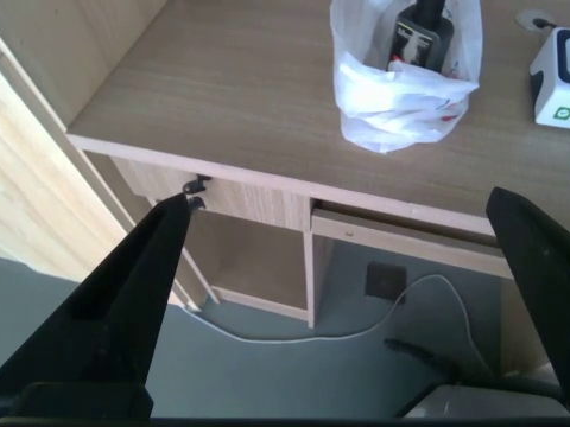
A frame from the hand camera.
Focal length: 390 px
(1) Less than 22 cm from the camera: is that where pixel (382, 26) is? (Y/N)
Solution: N
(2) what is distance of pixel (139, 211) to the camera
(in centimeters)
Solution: 64.0 cm
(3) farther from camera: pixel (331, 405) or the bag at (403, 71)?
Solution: pixel (331, 405)
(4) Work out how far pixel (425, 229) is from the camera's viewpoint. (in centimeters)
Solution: 49.1 cm
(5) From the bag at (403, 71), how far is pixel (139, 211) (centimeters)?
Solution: 46.1 cm
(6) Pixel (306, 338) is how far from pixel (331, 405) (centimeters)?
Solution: 15.9 cm
